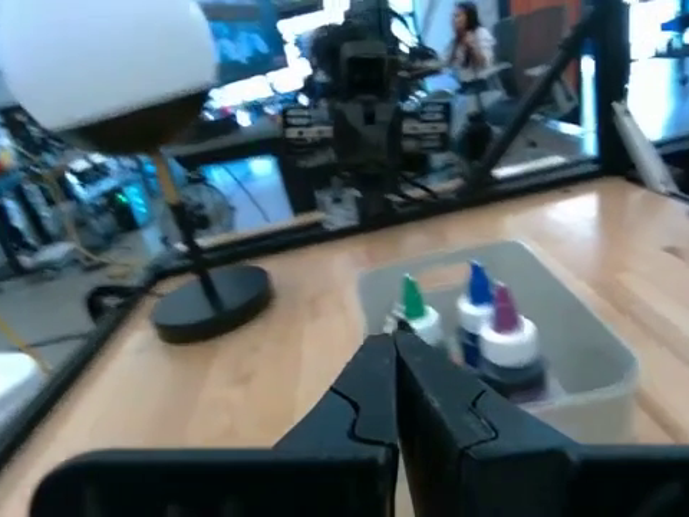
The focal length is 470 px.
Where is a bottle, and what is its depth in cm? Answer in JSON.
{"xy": [475, 302], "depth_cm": 26.9}
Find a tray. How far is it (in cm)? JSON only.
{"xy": [584, 407], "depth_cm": 21.8}
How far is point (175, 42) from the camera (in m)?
0.438
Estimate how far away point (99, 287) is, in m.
0.682
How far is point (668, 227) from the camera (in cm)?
52.3
